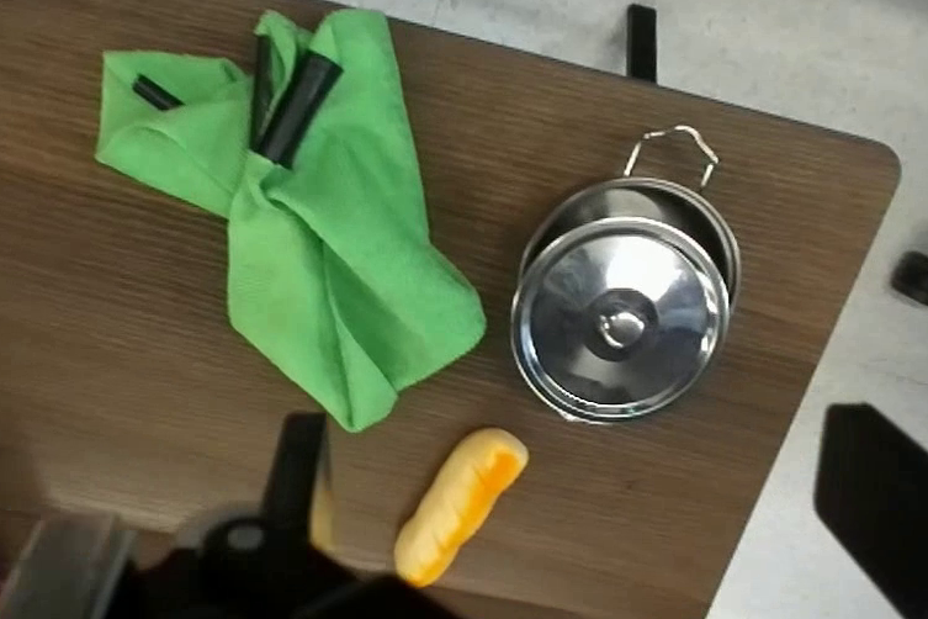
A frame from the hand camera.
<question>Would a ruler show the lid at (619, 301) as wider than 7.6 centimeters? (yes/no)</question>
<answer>yes</answer>
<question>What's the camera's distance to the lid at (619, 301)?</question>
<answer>Roughly 40.9 centimeters from the viewpoint.</answer>
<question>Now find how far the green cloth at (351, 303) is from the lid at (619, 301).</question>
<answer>It's about 12.3 centimeters.</answer>
